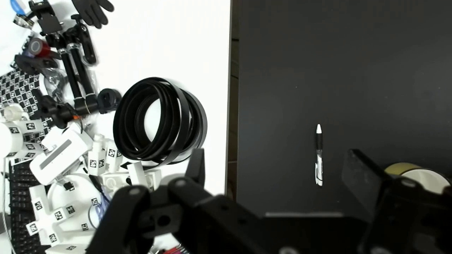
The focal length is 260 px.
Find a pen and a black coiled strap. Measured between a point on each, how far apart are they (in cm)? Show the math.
Pen: at (319, 135), depth ≈ 54.5 cm
Black coiled strap: at (181, 133), depth ≈ 59.2 cm
Offset in the image plane ≈ 29.9 cm
Depth offset = 59.2 − 54.5 = 4.7 cm
Total distance = √(offset in the image plane² + depth offset²) = √(29.9² + 4.7²) = 30.3 cm
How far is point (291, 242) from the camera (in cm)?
7.4
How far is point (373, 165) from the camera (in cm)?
13.3
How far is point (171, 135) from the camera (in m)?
0.584
